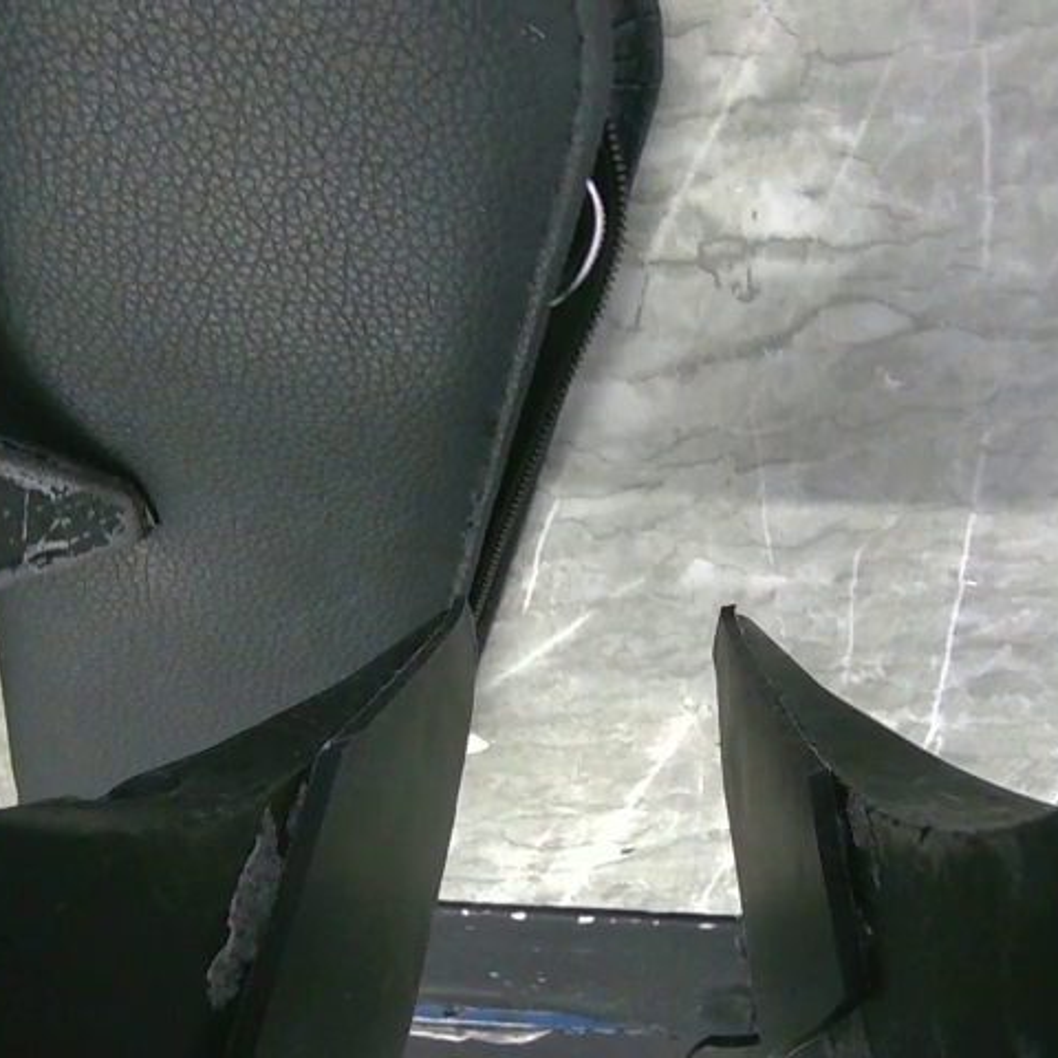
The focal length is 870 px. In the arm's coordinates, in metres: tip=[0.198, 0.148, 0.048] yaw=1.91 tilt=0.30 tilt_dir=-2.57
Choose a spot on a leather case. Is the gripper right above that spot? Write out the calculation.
Leather case: at (265, 236)
Spot straight below the gripper: (612, 508)
Gap right in the image ≈ -0.050 m
Gap up in the image ≈ 0.062 m
Image right, in the arm's axes = (cos(yaw), sin(yaw)) = (cos(1.91), sin(1.91)) = (-0.333, 0.943)
Image up, in the arm's axes = (-sin(yaw), cos(yaw)) = (-0.943, -0.333)
Move = gap right × image right + gap up × image up = -0.050 × (-0.333, 0.943) + 0.062 × (-0.943, -0.333) = (-0.042, -0.068) m
Target = tip + move = (0.198, 0.148) + (-0.042, -0.068) = (0.156, 0.080) m
Distance to move = √((-0.042)² + (-0.068)²) = 0.080 m
Lined up (within 0.02 m)? 0.080 ≥ 0.02, so no
